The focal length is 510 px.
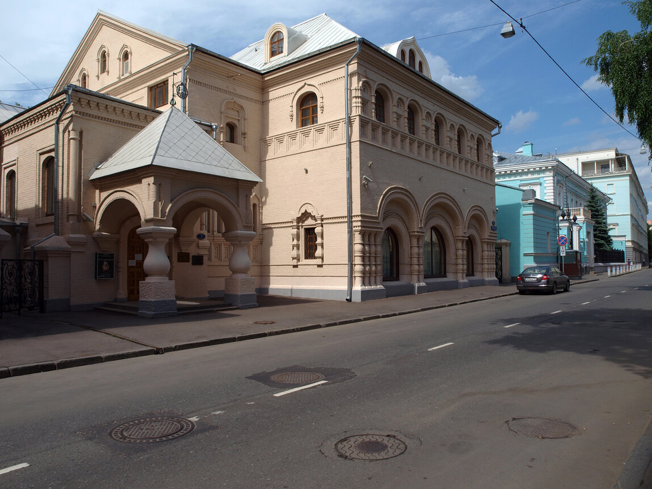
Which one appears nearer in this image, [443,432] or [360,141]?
[443,432]

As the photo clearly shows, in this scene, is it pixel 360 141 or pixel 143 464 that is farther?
pixel 360 141

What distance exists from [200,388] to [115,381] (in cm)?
158

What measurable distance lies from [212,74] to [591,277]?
36.6m

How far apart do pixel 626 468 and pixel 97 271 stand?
15879 mm

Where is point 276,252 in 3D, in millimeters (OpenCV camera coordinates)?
(-2213, 375, 22672)

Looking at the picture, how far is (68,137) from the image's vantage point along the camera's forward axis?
655 inches

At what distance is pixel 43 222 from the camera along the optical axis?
17.5 m

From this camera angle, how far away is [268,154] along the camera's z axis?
23325 mm

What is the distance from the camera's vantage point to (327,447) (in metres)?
4.68

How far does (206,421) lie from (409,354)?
185 inches

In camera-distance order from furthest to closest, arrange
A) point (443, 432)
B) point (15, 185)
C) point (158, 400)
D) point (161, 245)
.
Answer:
point (15, 185)
point (161, 245)
point (158, 400)
point (443, 432)

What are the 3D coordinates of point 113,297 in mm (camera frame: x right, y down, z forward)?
(-7129, 1785, 17105)

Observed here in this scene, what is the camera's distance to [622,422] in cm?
545

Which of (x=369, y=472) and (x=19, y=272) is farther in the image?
(x=19, y=272)

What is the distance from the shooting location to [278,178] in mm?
22844

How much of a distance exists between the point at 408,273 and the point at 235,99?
10.9 meters

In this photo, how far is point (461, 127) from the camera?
2870 cm

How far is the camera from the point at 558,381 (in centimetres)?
714

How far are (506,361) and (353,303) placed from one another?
10.8 meters

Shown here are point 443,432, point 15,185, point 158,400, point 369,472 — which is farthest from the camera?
point 15,185

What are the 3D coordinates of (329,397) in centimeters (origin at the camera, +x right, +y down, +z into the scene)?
(4, 191, 638)

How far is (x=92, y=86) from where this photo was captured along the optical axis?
25.6 m
